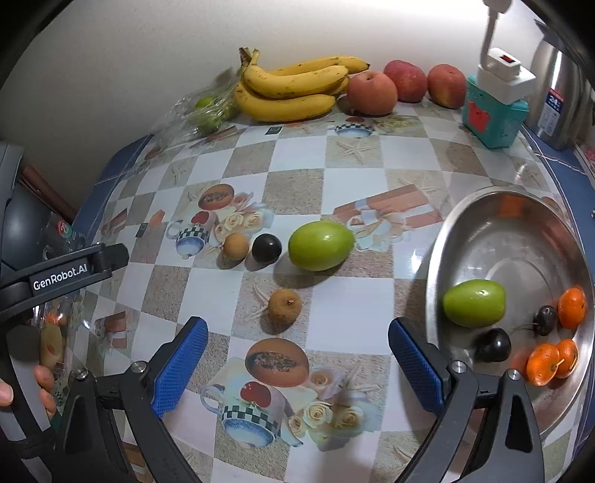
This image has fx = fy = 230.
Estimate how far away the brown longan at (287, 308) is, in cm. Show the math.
Physical size ~ 2.5 cm
Endpoints: (268, 302), (300, 313)
Size in the image = sqrt((300 - 268)**2 + (313 - 302)**2) = 34 px
Depth = focal length * physical size / size in the image = 230 * 2.5 / 34 = 16.9 cm
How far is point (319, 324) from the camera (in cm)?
17.3
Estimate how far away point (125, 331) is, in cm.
21.5
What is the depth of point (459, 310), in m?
0.126
